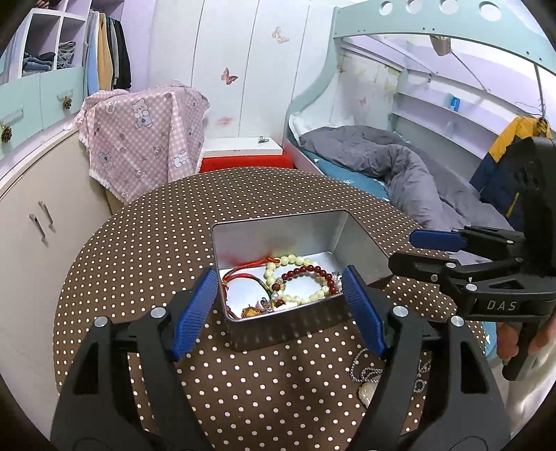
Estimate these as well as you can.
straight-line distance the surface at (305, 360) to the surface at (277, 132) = 1712 mm
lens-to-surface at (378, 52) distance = 1356 mm
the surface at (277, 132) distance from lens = 1664 mm
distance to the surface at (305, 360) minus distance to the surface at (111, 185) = -632 mm
